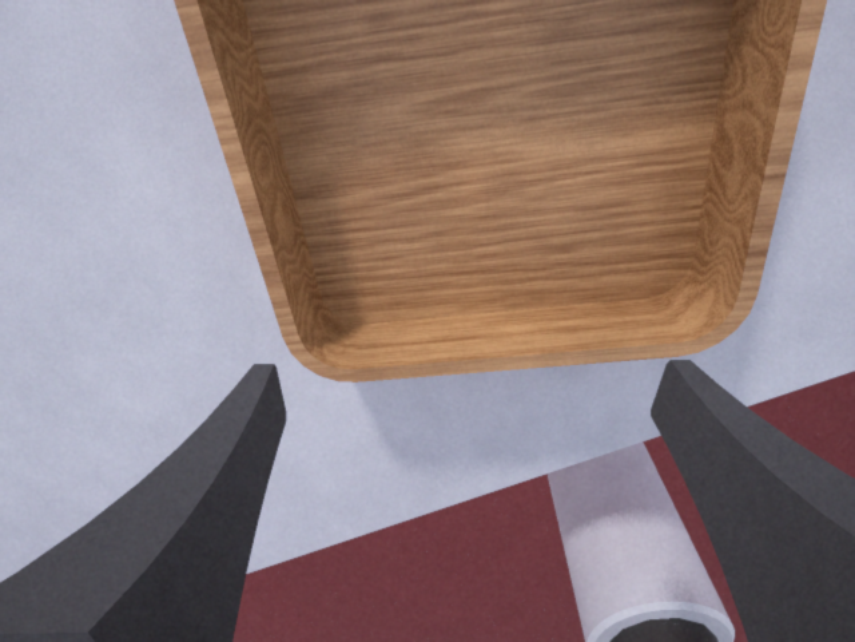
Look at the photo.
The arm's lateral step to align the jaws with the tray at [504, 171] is 19 millimeters right.
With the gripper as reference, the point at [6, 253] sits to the left.
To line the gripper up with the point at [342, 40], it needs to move 37 millimeters left.
